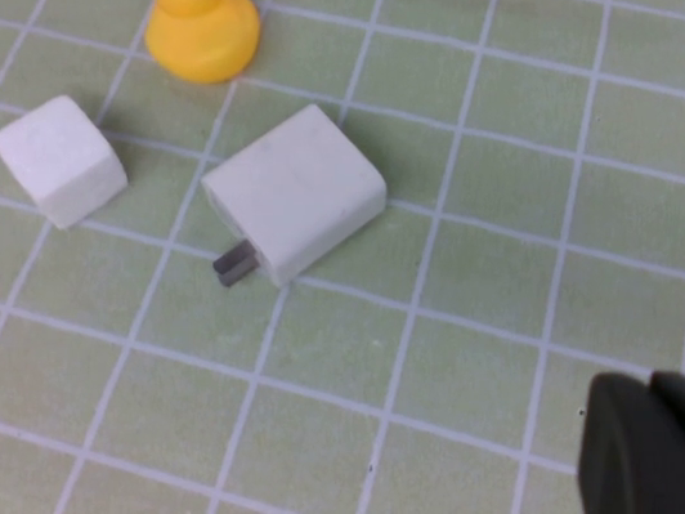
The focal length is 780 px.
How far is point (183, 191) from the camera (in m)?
0.32
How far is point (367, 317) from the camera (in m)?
0.30
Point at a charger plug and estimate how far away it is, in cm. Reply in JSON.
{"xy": [294, 196], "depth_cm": 28.5}
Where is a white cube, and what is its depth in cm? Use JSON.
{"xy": [58, 157], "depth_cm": 29.4}
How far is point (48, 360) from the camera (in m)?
0.29
